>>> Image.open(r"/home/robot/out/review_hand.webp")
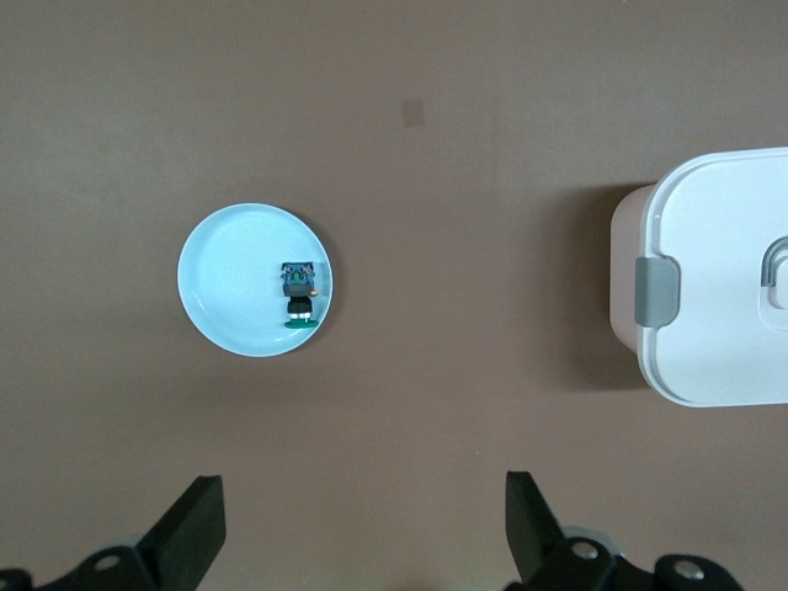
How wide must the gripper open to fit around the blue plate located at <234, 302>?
About 18.7 cm

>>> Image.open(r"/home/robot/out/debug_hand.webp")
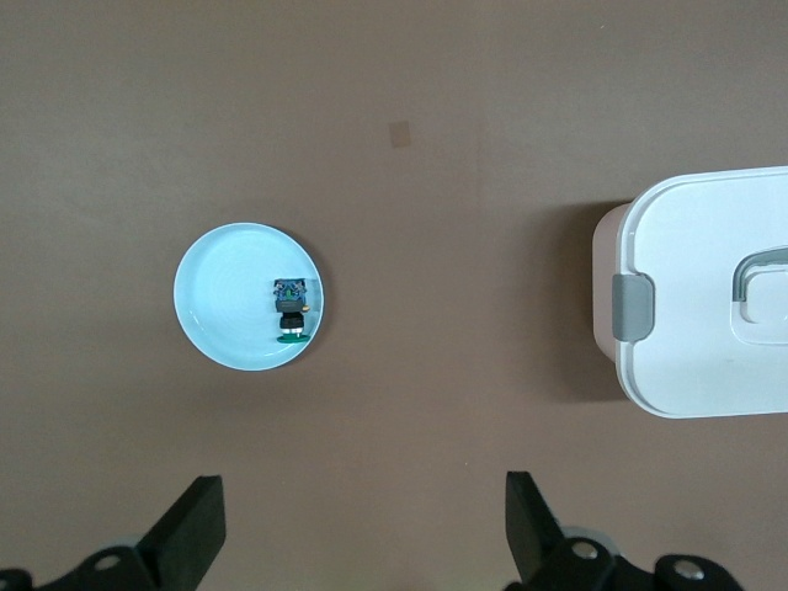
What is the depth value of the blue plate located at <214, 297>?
About 60.1 cm

